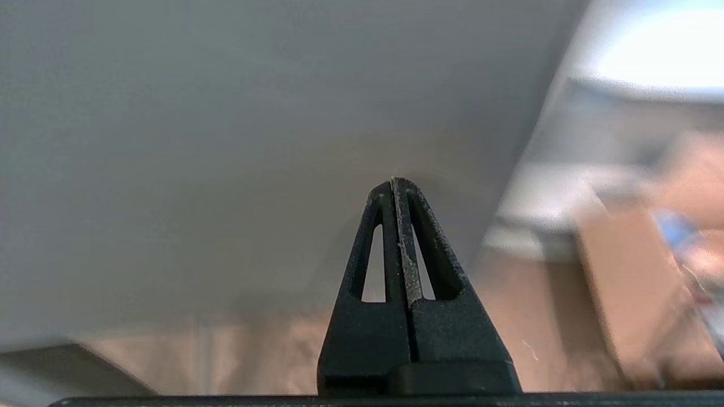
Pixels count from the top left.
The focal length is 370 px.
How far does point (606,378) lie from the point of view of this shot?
0.710 metres.
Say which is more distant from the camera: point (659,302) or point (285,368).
Point (285,368).
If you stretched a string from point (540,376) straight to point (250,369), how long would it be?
0.579 metres.
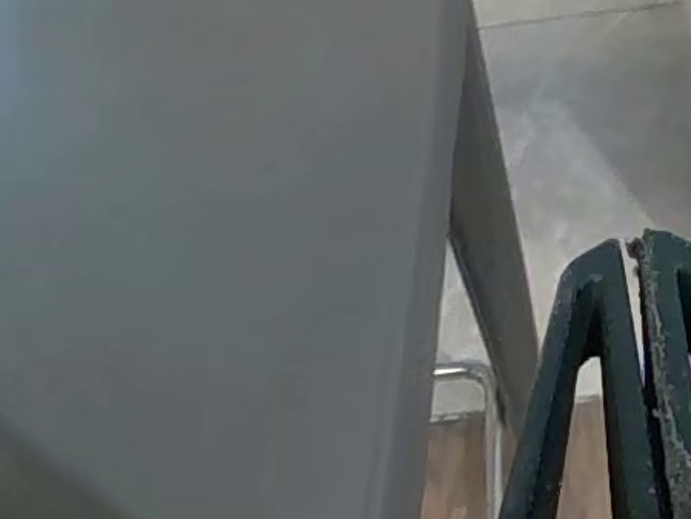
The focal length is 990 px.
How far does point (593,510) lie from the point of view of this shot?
0.837 metres.
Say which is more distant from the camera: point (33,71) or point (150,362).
Point (33,71).
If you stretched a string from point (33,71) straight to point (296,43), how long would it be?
0.104 metres.
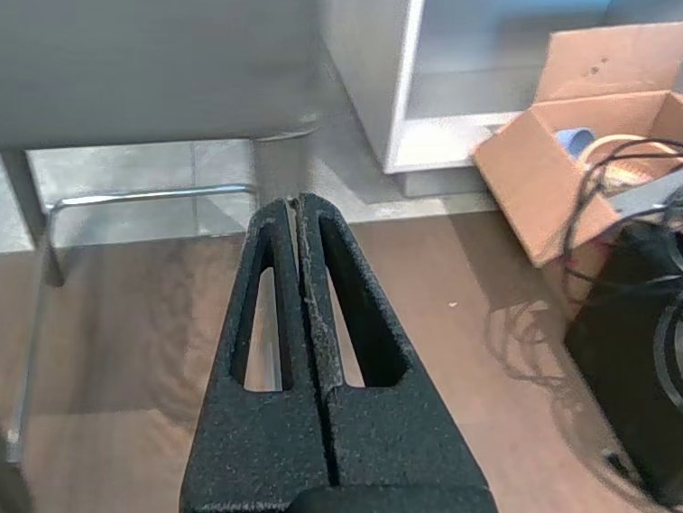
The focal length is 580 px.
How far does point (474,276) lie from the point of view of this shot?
1.079 metres.
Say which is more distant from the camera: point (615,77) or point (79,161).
Point (79,161).
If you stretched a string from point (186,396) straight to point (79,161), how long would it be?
0.687 metres.
